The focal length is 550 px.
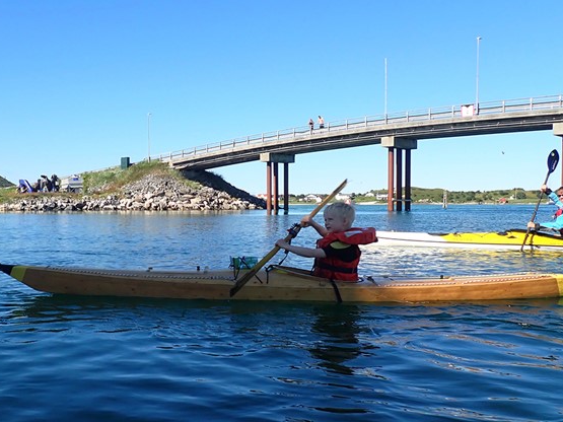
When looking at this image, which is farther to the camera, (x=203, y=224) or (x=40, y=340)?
(x=203, y=224)

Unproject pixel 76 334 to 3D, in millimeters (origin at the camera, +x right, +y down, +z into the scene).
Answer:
(-2804, 1686, 7534)

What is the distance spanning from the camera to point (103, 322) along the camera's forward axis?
824cm

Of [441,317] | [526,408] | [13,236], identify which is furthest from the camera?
[13,236]

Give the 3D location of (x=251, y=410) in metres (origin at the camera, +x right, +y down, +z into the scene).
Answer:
(-0.26, 1.70, 4.72)

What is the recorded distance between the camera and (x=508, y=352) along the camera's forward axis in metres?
6.68

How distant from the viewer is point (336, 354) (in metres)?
6.56

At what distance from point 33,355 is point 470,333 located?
5.61 metres

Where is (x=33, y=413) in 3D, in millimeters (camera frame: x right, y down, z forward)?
(-2083, 1703, 4631)

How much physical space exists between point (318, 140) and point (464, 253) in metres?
36.9

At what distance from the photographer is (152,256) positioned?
1762 centimetres

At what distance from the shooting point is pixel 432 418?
4.54 meters

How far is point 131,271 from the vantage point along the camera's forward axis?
31.9 feet

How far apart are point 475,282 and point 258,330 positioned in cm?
410

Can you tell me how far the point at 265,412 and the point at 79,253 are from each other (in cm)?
1561

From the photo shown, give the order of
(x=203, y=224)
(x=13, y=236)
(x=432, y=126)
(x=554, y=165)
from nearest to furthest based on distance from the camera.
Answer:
(x=554, y=165), (x=13, y=236), (x=203, y=224), (x=432, y=126)

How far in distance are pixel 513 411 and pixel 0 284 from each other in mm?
10588

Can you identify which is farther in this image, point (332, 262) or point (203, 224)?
point (203, 224)

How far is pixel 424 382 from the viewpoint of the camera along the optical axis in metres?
5.48

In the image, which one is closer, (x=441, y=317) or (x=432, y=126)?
(x=441, y=317)

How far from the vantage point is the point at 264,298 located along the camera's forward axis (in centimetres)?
934

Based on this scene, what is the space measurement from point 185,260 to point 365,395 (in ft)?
39.4

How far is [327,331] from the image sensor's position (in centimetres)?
771
